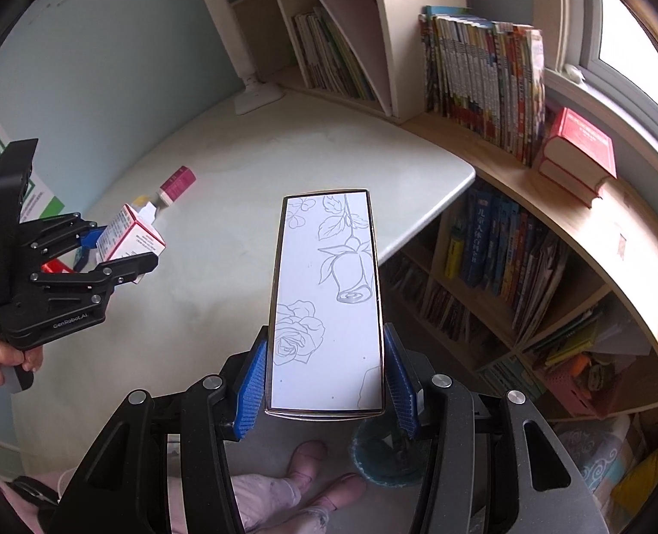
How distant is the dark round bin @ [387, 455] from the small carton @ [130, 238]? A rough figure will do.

Close to 33 in.

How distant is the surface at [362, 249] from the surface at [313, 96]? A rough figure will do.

Close to 20 in.

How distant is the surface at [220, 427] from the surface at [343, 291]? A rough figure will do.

Close to 3 in.

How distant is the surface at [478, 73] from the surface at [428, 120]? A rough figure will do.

Close to 5 in.

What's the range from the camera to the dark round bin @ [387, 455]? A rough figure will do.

Looks like 25 in.

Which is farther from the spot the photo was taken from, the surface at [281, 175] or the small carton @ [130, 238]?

The surface at [281, 175], by depth.

